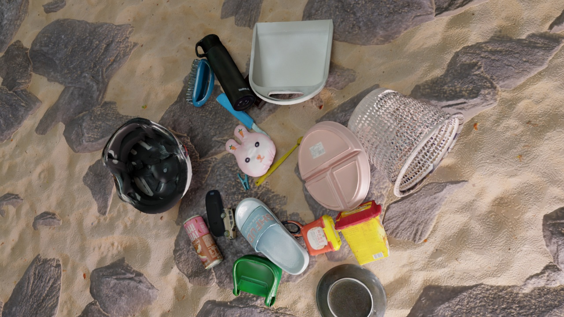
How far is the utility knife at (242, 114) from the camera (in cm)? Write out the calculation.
Edges: (220, 93), (267, 136)
Real size parallel to the image plane ≈ 18.0 cm
Size in the image = sqrt((267 - 220)^2 + (136 - 93)^2) = 64 px
Focal length ≈ 400 px
Depth = focal length * real size / size in the image = 400 * 18.0 / 64 = 112.5 cm
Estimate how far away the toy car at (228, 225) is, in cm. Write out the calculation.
Edges: (226, 207), (230, 239)
Real size parallel to the image plane ≈ 9.0 cm
Size in the image = sqrt((230 - 226)^2 + (239 - 207)^2) = 32 px
Depth = focal length * real size / size in the image = 400 * 9.0 / 32 = 112.5 cm
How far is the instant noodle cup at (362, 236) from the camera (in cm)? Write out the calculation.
Edges: (361, 204), (379, 259)
Real size parallel to the image plane ≈ 14.2 cm
Size in the image = sqrt((379 - 361)^2 + (259 - 204)^2) = 58 px
Depth = focal length * real size / size in the image = 400 * 14.2 / 58 = 97.9 cm
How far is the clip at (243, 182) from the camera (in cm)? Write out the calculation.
Edges: (238, 172), (248, 189)
Real size parallel to the image plane ≈ 5.5 cm
Size in the image = sqrt((248 - 238)^2 + (189 - 172)^2) = 20 px
Depth = focal length * real size / size in the image = 400 * 5.5 / 20 = 110.0 cm
